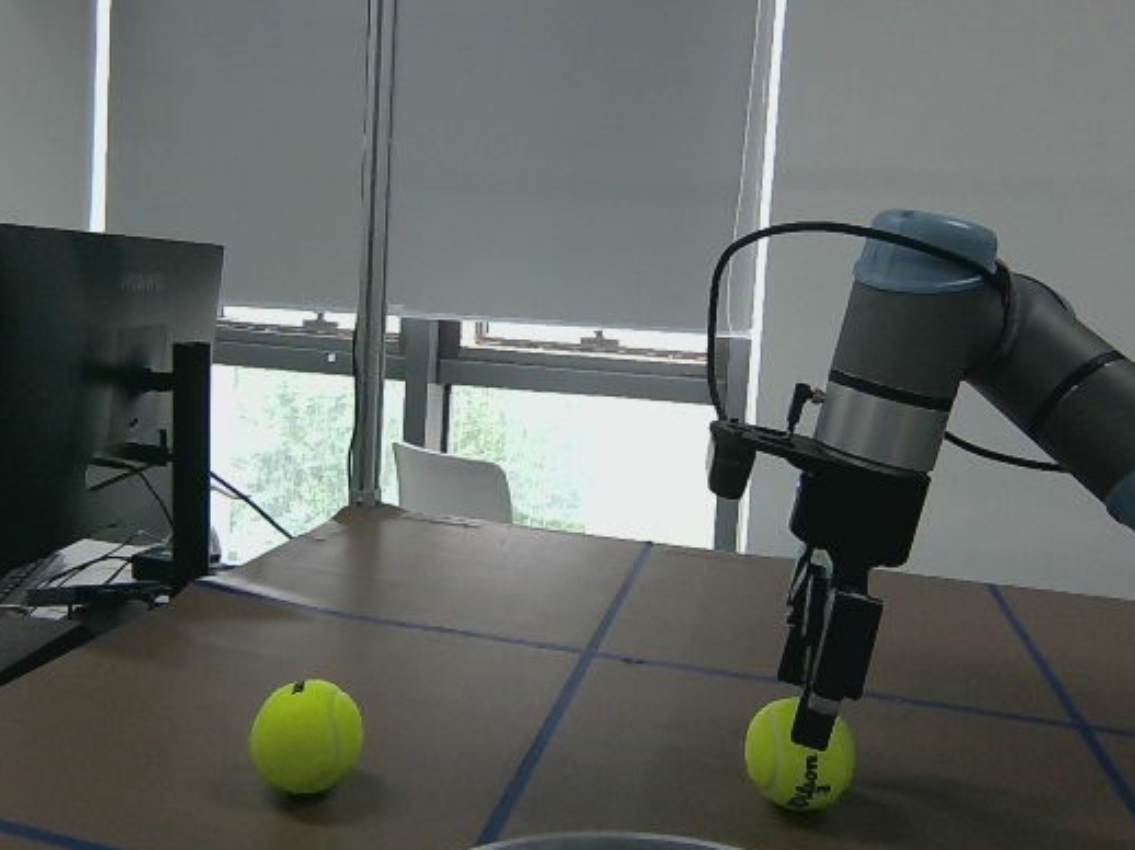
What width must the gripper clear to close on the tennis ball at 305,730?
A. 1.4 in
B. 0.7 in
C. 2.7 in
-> C. 2.7 in
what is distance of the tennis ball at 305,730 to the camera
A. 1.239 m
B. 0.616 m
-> B. 0.616 m
